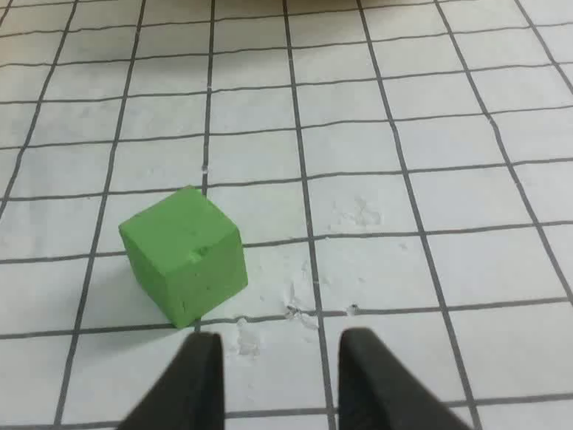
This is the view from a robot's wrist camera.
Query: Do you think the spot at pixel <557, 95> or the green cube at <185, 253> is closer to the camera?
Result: the green cube at <185, 253>
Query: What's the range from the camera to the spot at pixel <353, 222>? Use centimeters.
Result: 27.9 centimeters
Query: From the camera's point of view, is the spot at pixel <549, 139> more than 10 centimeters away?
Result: yes
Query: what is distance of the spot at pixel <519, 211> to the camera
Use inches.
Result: 11.0 inches
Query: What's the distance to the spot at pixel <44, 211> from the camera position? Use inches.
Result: 11.4 inches
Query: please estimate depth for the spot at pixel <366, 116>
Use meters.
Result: 0.329 meters
